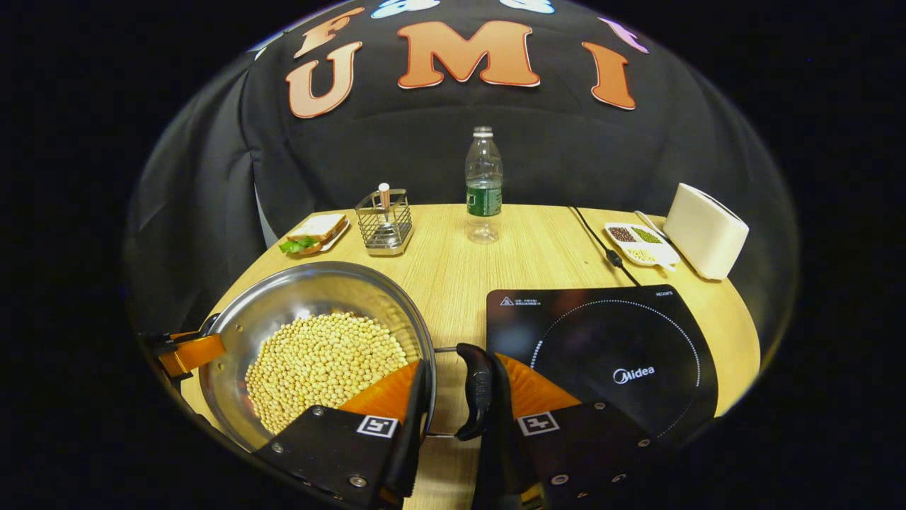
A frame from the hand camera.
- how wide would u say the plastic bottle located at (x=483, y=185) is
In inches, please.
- About 2.5 inches, judging by the image.
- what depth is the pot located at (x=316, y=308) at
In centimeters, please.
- 24.2 centimeters.
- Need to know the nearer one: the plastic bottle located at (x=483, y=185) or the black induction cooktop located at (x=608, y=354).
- The black induction cooktop is in front.
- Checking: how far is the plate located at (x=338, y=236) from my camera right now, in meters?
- Close to 0.488 meters.
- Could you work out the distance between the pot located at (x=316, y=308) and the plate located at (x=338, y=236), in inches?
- Estimated: 11.7 inches.
